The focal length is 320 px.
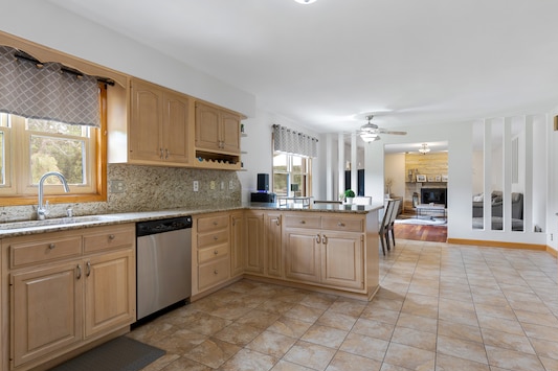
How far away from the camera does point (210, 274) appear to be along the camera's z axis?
3.17 meters

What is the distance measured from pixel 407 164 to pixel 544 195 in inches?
278

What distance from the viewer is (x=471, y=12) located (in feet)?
7.96

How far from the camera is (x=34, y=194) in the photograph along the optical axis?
7.66 ft

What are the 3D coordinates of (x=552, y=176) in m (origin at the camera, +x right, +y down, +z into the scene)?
(4.30, -0.14, 5.19)

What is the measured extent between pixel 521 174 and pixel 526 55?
144 inches

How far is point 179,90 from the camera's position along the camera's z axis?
319cm

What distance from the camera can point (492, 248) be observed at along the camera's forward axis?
5.73 m

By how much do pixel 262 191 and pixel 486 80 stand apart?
3108 mm

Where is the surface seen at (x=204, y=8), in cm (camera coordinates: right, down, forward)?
(-54, -127, 232)

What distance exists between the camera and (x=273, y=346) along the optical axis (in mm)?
2175

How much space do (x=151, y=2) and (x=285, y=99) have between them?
2672 millimetres

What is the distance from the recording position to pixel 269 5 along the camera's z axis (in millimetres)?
2305

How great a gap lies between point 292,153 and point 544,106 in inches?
158

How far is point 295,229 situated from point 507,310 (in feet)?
6.64

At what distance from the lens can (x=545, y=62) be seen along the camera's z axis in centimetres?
338

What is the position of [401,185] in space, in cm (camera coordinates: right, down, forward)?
(463, 2, 1225)

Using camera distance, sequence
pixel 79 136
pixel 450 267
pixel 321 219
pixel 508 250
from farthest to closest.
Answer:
1. pixel 508 250
2. pixel 450 267
3. pixel 321 219
4. pixel 79 136

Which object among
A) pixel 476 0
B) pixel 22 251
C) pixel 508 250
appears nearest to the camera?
pixel 22 251

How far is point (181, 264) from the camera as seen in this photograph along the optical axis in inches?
111

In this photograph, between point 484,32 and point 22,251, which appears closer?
point 22,251

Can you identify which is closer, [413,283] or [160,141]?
[160,141]

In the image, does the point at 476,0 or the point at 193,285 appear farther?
the point at 193,285
